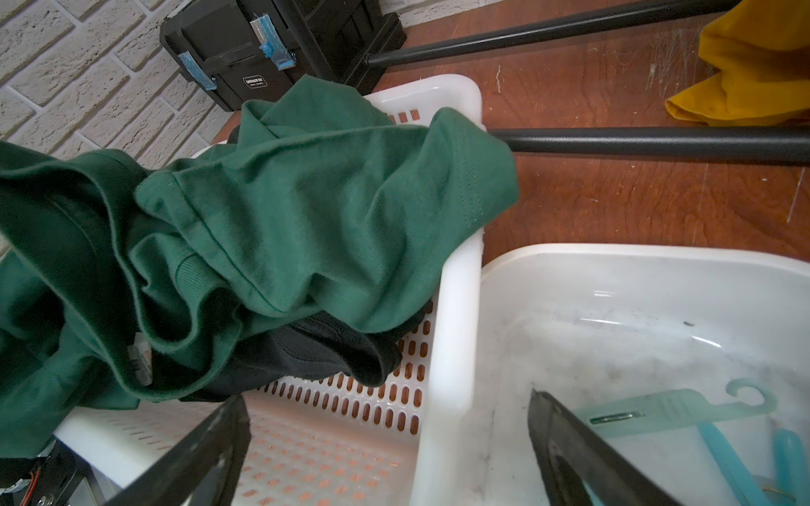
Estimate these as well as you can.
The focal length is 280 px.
How far apart are the fingertips and the white basket @ <347, 443>? [centimetres] 12.6cm
